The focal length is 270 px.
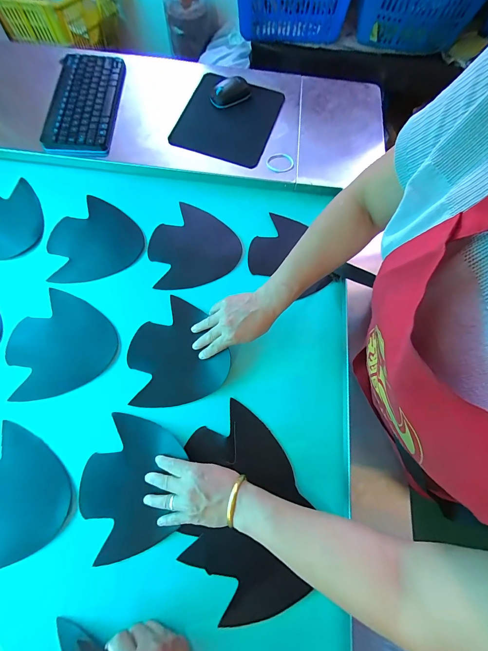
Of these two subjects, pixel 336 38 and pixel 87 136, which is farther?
pixel 336 38

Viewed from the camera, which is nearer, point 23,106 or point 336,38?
point 23,106

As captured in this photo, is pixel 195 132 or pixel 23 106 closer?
pixel 195 132

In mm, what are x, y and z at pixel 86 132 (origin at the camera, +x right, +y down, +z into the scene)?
(-340, -418, 592)

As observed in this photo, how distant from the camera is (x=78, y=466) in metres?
0.44

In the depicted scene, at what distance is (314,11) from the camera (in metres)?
0.88

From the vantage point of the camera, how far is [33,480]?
0.43 meters

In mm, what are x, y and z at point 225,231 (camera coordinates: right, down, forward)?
(-40, -200, 580)

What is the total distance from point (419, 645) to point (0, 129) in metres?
1.23

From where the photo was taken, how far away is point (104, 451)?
1.457 ft

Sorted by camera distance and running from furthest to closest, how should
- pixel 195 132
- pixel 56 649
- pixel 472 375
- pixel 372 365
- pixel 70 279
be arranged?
1. pixel 195 132
2. pixel 70 279
3. pixel 56 649
4. pixel 372 365
5. pixel 472 375

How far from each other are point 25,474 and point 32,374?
0.525 feet

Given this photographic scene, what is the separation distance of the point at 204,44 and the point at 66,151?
125.4 centimetres

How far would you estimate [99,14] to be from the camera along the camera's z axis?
1.19m

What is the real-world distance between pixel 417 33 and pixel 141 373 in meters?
1.39

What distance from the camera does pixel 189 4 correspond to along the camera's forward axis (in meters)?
1.10

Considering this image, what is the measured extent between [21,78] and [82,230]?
0.50m

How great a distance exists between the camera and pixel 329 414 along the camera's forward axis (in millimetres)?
474

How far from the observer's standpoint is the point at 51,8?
105.9 cm

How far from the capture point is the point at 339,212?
364 mm

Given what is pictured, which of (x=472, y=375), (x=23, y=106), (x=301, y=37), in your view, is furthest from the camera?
(x=301, y=37)

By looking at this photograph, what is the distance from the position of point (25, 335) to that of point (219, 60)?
1376mm

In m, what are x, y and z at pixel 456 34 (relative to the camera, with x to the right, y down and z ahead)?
(0.721, -0.988, 0.930)
